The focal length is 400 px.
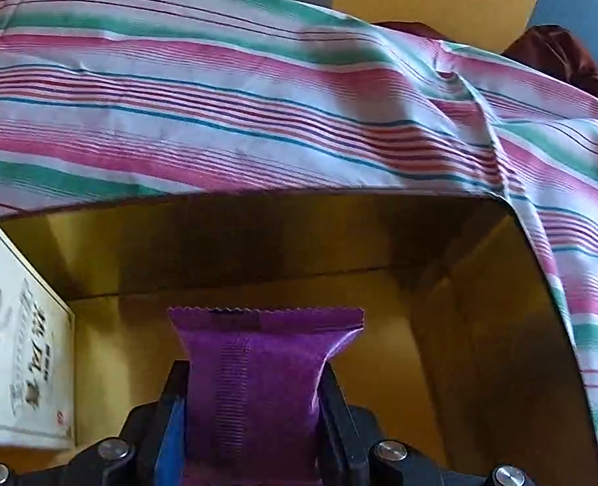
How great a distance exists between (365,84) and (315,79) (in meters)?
0.030

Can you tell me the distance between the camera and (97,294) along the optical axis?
13.5 centimetres

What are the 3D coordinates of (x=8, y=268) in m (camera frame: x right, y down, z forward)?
(-0.072, 0.006, 0.081)

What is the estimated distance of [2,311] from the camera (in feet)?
0.248

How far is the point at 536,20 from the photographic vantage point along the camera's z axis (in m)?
0.605

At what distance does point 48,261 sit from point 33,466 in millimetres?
73

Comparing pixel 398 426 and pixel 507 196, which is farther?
pixel 507 196

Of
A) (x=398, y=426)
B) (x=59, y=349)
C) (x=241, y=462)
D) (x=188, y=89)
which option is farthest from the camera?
(x=188, y=89)

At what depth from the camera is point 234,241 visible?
0.125m

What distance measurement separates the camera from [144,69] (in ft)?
0.688

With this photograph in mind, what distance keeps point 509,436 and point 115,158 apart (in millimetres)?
206

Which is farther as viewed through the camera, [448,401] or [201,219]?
[448,401]

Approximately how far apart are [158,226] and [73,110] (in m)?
0.131

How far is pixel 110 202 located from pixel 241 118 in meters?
0.114

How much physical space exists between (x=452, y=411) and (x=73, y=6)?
1.119 feet

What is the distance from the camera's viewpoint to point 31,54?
20.8cm

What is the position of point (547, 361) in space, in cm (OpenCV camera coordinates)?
(8.2, 3.6, 10.8)

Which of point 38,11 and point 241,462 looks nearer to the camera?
point 241,462

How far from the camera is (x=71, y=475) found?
0.189ft

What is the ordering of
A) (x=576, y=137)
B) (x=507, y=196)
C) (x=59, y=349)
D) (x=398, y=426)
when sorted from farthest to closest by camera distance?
(x=576, y=137)
(x=507, y=196)
(x=398, y=426)
(x=59, y=349)

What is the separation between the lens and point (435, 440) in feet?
0.435

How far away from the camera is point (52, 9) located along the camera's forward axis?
224 mm

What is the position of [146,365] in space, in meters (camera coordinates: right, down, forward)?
(-0.053, 0.043, 0.128)
